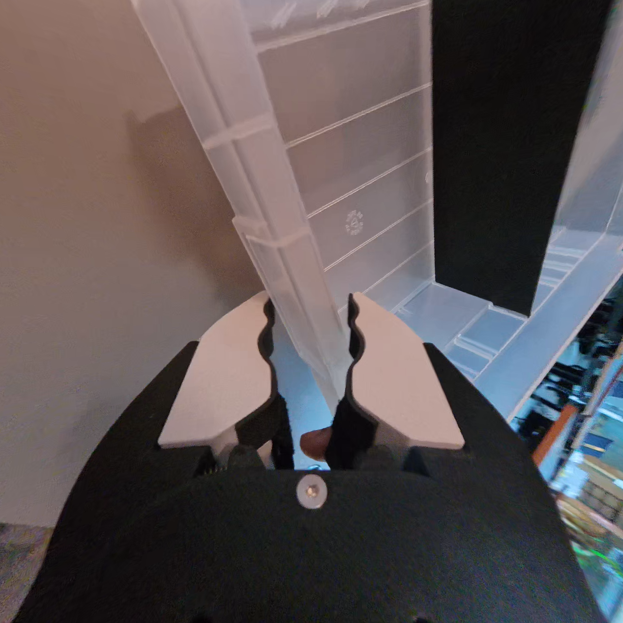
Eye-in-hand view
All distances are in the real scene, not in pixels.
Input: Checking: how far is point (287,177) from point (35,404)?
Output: About 133 mm.
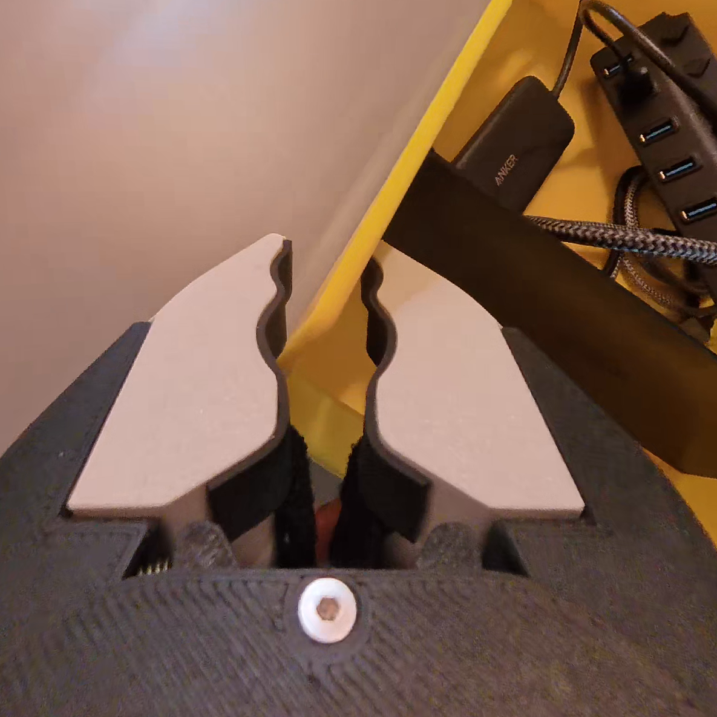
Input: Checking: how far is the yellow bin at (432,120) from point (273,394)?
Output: About 73 mm.
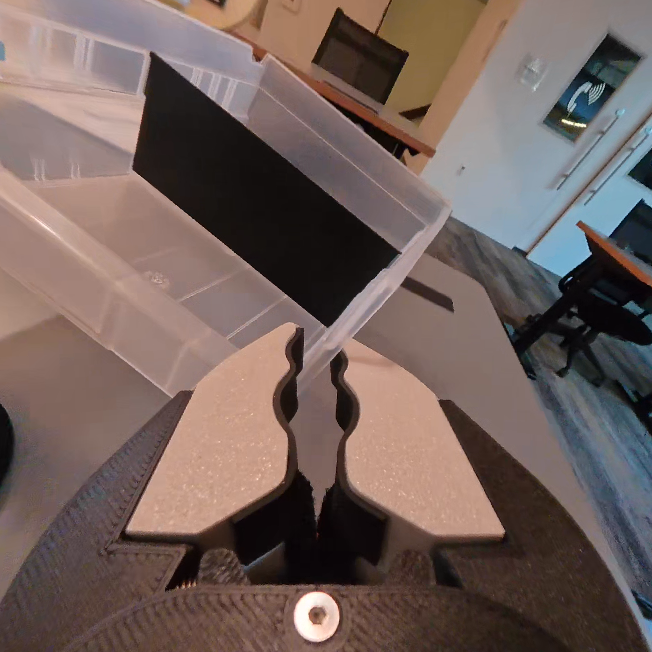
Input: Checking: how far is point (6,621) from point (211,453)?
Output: About 38 mm.
